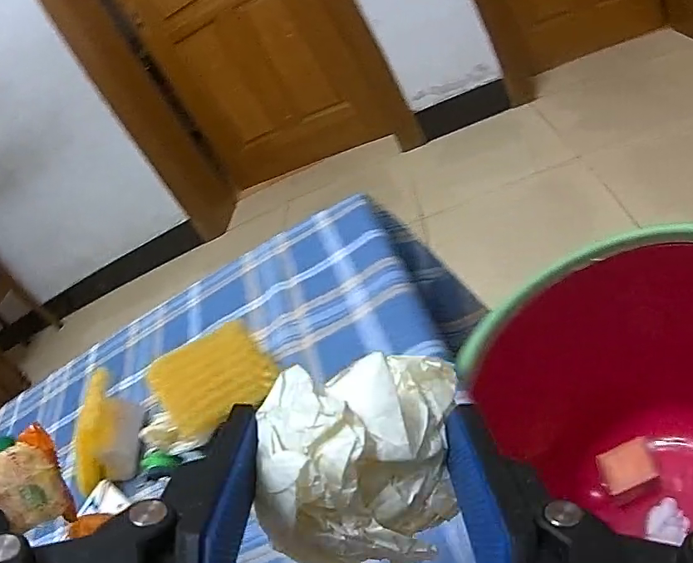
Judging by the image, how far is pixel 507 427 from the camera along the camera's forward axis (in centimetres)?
36.1

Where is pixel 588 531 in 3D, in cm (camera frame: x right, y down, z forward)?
(4.0, 4.1, 6.9)

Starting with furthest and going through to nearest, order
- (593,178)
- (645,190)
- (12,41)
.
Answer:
(12,41) > (593,178) > (645,190)

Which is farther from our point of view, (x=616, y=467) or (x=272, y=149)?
(x=272, y=149)

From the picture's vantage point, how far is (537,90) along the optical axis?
1.756 meters

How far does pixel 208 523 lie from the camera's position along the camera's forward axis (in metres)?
0.077

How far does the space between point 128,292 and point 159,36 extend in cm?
113.1

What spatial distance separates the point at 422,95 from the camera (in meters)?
1.733

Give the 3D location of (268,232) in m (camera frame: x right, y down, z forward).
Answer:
(-0.291, -0.185, 1.895)

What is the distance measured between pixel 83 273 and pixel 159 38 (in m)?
1.141

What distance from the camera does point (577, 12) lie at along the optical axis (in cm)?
170.0

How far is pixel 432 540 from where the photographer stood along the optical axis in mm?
214

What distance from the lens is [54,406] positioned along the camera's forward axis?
0.498 m

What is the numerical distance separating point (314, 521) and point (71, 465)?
0.399 metres

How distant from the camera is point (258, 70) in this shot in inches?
75.84

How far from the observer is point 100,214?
202.2 centimetres

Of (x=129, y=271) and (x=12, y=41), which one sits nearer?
(x=12, y=41)

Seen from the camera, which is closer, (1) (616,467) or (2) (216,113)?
(1) (616,467)

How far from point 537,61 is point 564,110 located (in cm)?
39.7

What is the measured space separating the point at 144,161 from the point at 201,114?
0.369m

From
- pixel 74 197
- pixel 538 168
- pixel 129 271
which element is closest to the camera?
pixel 538 168

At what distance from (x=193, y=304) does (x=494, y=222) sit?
987 mm

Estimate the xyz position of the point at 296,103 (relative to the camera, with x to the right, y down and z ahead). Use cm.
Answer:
(-20.8, -73.3, 200.7)
